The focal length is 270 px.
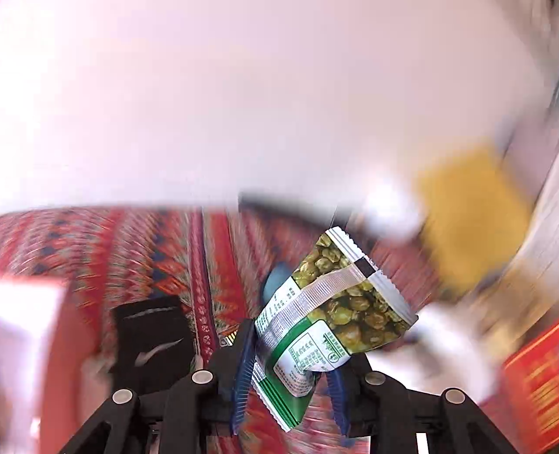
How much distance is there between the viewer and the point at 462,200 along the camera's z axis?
2.108ft

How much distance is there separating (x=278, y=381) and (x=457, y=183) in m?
0.81

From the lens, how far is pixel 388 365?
332 millimetres

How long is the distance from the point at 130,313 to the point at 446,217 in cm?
77.9

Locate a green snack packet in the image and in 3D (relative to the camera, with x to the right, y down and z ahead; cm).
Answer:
(328, 324), at (1.6, 3.1, 8.0)

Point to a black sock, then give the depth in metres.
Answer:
(151, 336), 0.310 metres

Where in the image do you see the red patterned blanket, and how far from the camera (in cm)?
(162, 258), 43.1 cm

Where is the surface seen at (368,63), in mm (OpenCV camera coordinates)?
(192, -369, 495)

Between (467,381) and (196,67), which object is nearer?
(467,381)

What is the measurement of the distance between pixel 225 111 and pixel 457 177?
66.6 centimetres

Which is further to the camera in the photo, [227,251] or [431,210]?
[431,210]

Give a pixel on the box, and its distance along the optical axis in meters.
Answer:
(67,353), 0.167 meters

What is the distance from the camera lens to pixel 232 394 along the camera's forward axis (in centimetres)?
6.8

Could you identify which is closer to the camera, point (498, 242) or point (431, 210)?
point (498, 242)

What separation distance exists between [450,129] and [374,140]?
0.26 meters

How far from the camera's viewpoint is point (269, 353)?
94 millimetres

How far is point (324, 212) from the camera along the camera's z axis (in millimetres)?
728

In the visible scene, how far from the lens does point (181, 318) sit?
352 mm

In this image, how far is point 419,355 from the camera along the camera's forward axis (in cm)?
36.8

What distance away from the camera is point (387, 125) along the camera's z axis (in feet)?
1.97

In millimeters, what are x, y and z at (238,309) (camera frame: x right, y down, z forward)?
(-63, 126, 397)
